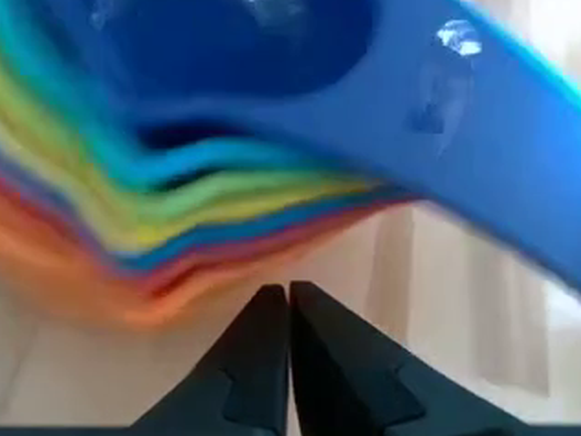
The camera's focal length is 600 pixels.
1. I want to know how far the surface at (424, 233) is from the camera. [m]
It's about 0.185 meters away.
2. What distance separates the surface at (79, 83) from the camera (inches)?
3.7 inches, roughly.
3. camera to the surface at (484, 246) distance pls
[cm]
Estimated at 19.2 centimeters.
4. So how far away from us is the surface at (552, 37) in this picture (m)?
Estimated at 0.247 meters.
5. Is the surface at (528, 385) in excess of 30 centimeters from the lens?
no
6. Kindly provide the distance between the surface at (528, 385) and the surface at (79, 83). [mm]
Just about 149 millimeters.
